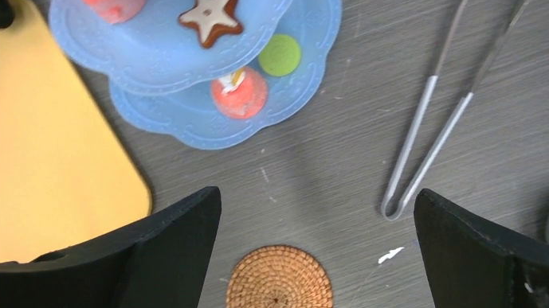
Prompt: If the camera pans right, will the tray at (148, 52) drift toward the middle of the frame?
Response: no

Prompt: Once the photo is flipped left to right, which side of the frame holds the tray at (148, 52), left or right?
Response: right

